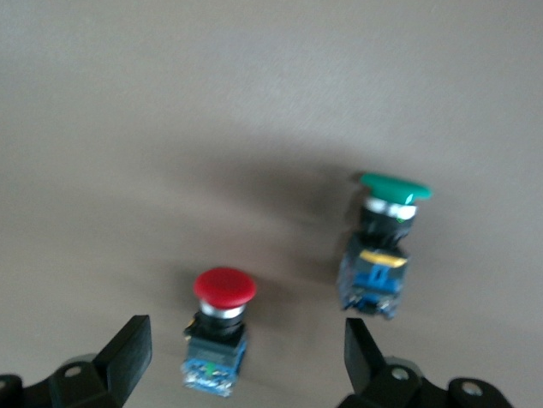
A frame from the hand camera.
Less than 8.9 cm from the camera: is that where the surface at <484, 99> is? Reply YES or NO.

NO

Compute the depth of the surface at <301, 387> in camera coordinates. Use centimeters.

24.2 cm

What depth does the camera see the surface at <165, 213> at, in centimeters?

22.9 cm

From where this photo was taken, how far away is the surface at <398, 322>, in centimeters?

22.3 cm

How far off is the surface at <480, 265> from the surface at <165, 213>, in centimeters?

21.0 cm

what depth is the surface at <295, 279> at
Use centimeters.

22.6 cm

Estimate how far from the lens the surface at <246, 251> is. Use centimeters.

22.7 cm

